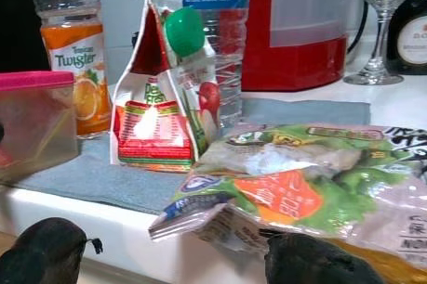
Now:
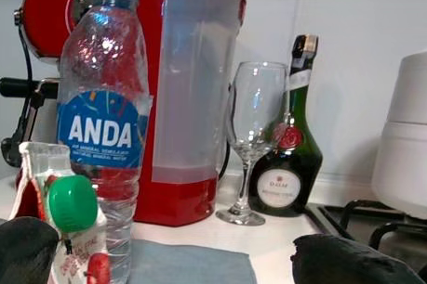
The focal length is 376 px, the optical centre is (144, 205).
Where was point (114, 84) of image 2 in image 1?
out of view
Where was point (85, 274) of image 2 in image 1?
[197, 92]
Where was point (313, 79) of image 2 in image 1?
out of view
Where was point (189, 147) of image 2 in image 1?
[310, 4]
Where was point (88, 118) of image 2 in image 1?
out of view
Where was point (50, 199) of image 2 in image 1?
[166, 27]
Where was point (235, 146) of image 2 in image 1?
out of view
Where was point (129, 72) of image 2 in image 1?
out of view
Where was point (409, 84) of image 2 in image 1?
out of view
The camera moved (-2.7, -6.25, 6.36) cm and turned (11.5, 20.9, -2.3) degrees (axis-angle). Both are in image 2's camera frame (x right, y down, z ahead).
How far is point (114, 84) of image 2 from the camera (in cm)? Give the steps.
In image 1: out of view, so can't triangulate
Depth by eye ≈ 22.6 cm
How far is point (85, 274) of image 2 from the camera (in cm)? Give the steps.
In image 1: (197, 92)
Lens distortion: small
With the camera's turn undone = (197, 92) rotated by (-11.5, -20.9, 2.3) degrees = (61, 170)
Shift in y = 170 − 274 = -104 px
Pixels from centre = 170 − 205 = -35 px
Depth = (focal length × move down − pixels from centre × move ahead) / shift = (376 × (-6.25) − (-35) × 6.36) / (-104) = (-2350 − (-222.6)) / (-104) = -2127.4 / (-104) = 20.5 cm
